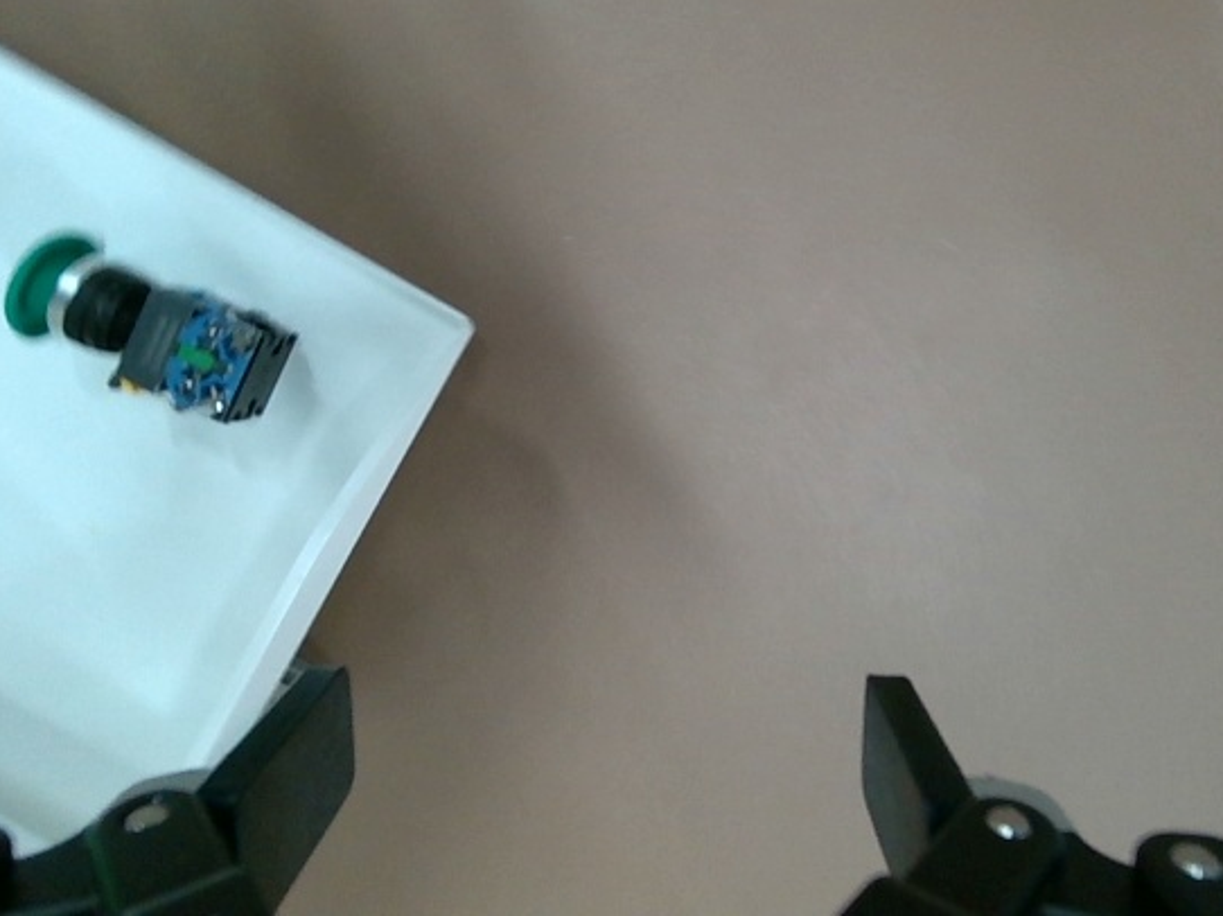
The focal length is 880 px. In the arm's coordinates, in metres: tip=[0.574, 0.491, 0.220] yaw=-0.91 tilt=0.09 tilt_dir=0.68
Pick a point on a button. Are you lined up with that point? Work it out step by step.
Button: pixel (152, 335)
Going straight down, the gripper lands at: (646, 501)
Error right in the image ≈ -0.162 m
Error up in the image ≈ 0.073 m
Image right, in the arm's axes = (cos(yaw), sin(yaw)) = (cos(-0.91), sin(-0.91)) = (0.614, -0.790)
Image up, in the arm's axes = (-sin(yaw), cos(yaw)) = (0.790, 0.614)
Move = error right × image right + error up × image up = -0.162 × (0.614, -0.790) + 0.073 × (0.790, 0.614) = (-0.042, 0.173) m
Target = tip + move = (0.574, 0.491) + (-0.042, 0.173) = (0.532, 0.664) m
Length of the move = √((-0.042)² + 0.173²) = 0.178 m
Lined up (within 0.02 m)? 0.178 ≥ 0.02, so no
